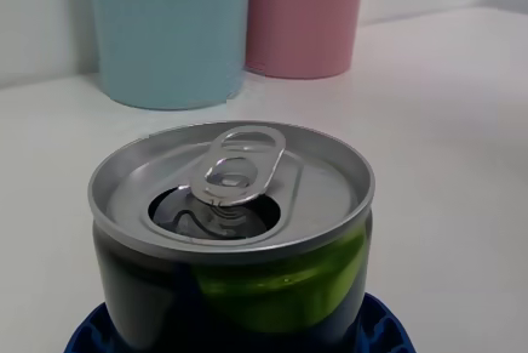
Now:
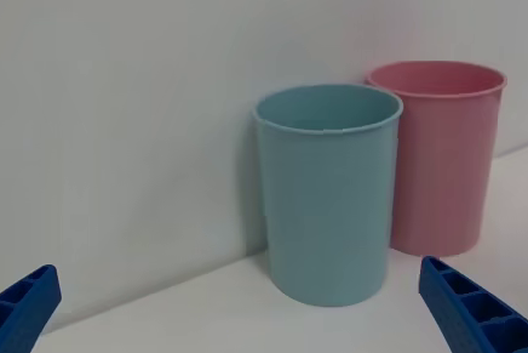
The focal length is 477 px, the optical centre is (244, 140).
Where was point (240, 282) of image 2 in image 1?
[61, 92]
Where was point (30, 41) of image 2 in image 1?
out of view
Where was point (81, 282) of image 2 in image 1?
out of view
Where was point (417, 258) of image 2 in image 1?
[278, 77]
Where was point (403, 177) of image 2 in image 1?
out of view
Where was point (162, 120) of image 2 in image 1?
out of view
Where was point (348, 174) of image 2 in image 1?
out of view
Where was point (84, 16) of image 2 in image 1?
out of view
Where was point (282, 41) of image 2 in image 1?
out of view
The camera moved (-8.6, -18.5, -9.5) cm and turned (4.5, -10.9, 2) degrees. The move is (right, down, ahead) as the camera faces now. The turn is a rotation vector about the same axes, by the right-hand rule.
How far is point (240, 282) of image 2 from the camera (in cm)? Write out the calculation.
Same point in image 1: (61, 92)
Lens distortion: small
Corrected for the turn = (61, 92) rotated by (-4.5, 10.9, -2) degrees = (159, 136)
Shift in y = 136 - 282 = -146 px
Pixels from centre = 136 - 140 = -4 px
Depth = (focal length * move down - pixels from centre * move ahead) / shift = (477 * (-18.5) - (-4) * (-9.5)) / (-146) = (-8824.5 - 38) / (-146) = -8862.5 / (-146) = 60.7 cm
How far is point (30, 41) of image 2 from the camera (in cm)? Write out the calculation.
Same point in image 1: out of view, so can't triangulate
Depth: about 45.8 cm
